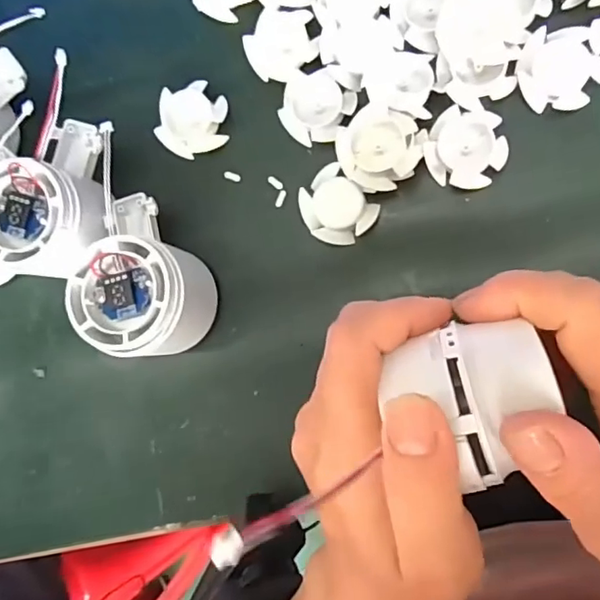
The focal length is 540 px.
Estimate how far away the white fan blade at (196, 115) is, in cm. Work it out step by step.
Edges: (193, 81), (193, 159)
True span: about 4.4 cm
Span in pixels = 159 - 81 = 78 px
Depth = focal length * true span / span in pixels = 540 * 4.4 / 78 = 30.5 cm
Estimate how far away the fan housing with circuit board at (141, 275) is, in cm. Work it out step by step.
Edges: (140, 192), (140, 357)
True span: about 8.5 cm
Span in pixels = 357 - 192 = 165 px
Depth = focal length * true span / span in pixels = 540 * 8.5 / 165 = 27.8 cm
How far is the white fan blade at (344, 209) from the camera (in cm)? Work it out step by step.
Edges: (299, 188), (353, 244)
True span: about 4.2 cm
Span in pixels = sqrt((353 - 299)^2 + (244 - 188)^2) = 78 px
Depth = focal length * true span / span in pixels = 540 * 4.2 / 78 = 29.1 cm
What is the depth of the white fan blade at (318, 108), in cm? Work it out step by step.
Edges: (337, 80), (291, 136)
True span: about 3.9 cm
Span in pixels = sqrt((337 - 291)^2 + (136 - 80)^2) = 72 px
Depth = focal length * true span / span in pixels = 540 * 3.9 / 72 = 29.2 cm
